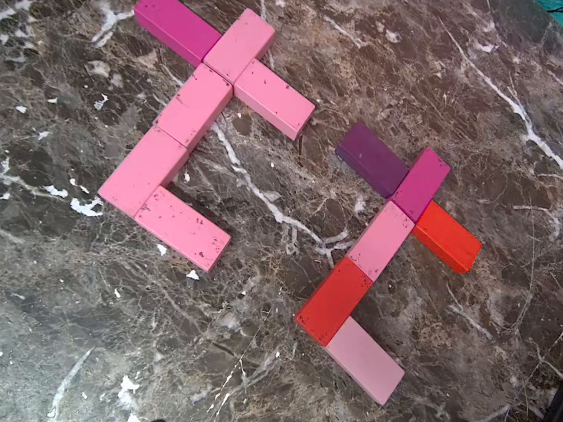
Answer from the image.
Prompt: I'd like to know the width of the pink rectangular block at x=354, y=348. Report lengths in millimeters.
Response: 30 millimetres

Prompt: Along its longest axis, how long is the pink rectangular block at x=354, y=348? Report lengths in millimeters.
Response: 60 millimetres

